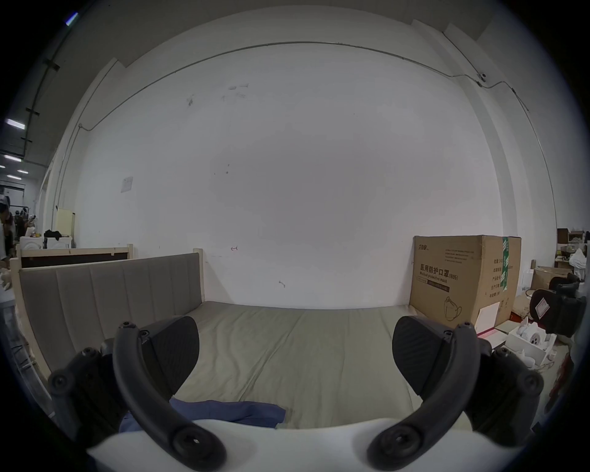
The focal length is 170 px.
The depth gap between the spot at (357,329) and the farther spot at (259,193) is 354 millimetres.
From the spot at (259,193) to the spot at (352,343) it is 1028 millimetres.
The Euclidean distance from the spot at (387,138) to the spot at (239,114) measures 1191 millimetres.
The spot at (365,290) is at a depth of 1080 millimetres.
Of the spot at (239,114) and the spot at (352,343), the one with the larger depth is the spot at (239,114).
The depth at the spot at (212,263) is 1146 millimetres.
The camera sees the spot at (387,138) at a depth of 1083 millimetres.
